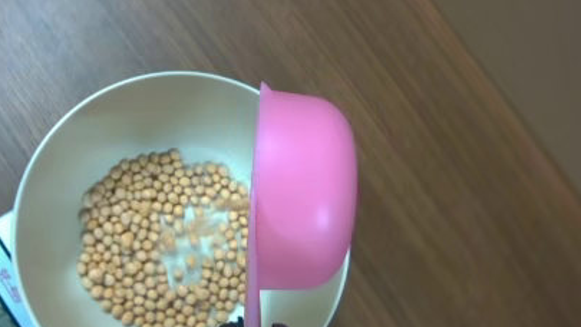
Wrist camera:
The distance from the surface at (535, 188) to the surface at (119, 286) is 37.5 cm.
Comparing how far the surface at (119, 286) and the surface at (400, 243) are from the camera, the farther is the surface at (400, 243).
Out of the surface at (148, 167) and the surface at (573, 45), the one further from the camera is the surface at (573, 45).
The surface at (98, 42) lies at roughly 34.2 cm from the camera.
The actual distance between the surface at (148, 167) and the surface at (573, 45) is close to 34.6 cm.
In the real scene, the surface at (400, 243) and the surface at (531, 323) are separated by 13.6 cm, point to point.
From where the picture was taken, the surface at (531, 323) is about 40.2 cm away.
